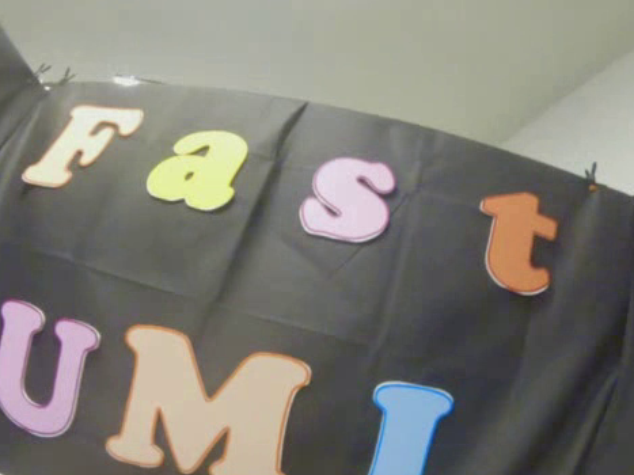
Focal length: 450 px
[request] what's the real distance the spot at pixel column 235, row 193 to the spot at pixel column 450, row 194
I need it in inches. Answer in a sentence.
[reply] The actual distance between the spot at pixel column 235, row 193 and the spot at pixel column 450, row 194 is close to 19.0 inches.
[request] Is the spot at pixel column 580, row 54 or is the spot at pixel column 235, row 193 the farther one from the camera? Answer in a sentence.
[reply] Seen from the camera, of the spot at pixel column 580, row 54 and the spot at pixel column 235, row 193 the further one is the spot at pixel column 580, row 54.
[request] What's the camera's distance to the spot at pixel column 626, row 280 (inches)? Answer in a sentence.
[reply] The camera is separated from the spot at pixel column 626, row 280 by 32.6 inches.
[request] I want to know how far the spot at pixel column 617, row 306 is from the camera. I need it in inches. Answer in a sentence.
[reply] From the viewpoint of this photo, the spot at pixel column 617, row 306 is 31.7 inches away.
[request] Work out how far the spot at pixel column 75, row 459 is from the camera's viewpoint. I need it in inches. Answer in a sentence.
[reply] Looking through the camera, the spot at pixel column 75, row 459 is about 26.1 inches away.
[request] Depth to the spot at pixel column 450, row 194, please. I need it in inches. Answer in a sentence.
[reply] In this image, the depth of the spot at pixel column 450, row 194 is roughly 38.5 inches.
